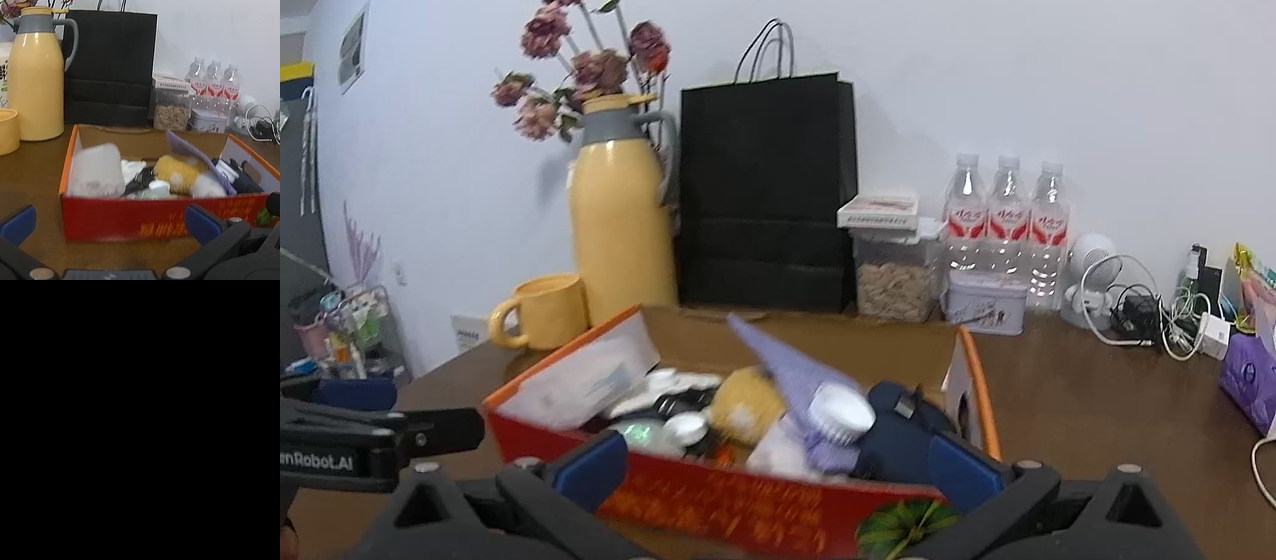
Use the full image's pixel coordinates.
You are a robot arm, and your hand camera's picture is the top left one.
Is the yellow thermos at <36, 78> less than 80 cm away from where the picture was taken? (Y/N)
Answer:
Y
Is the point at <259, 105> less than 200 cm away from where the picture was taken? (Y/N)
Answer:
Y
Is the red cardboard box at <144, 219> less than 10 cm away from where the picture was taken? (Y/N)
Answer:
N
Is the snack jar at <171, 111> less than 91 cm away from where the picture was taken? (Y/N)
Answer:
Y
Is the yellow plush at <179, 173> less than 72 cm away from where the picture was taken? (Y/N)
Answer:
Y
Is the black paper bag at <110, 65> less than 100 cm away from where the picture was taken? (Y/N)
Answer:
Y
